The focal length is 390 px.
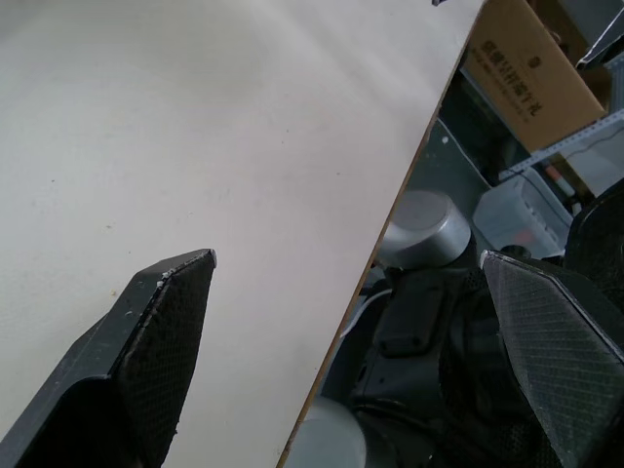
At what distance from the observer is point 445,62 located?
0.237 m

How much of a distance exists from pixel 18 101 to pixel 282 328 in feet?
0.348

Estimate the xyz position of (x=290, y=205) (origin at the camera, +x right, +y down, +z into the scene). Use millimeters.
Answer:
(-9, -11, 150)

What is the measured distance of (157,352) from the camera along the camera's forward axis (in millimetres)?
67

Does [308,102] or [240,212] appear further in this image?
[308,102]

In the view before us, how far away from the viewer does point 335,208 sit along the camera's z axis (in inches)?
6.30

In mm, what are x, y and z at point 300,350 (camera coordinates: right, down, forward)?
(-4, 39, 128)

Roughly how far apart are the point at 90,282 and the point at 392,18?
22.3 centimetres

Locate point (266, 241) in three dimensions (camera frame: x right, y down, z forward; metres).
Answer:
(-0.017, 0.003, 0.138)

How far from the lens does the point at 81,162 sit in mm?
117

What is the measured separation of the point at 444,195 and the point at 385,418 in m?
0.212

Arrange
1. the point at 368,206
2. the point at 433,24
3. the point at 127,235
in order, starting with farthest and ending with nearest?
the point at 433,24
the point at 368,206
the point at 127,235

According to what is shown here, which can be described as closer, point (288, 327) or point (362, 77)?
point (288, 327)

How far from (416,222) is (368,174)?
207mm

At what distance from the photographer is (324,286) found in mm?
143

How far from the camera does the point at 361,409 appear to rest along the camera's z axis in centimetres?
30.1

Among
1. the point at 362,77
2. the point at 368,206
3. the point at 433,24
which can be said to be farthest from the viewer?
the point at 433,24

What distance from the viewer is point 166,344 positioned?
70mm

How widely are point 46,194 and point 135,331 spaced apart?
73 mm

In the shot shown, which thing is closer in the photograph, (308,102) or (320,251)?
(320,251)

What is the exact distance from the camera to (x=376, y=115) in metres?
0.195

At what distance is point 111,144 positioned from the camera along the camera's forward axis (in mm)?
124
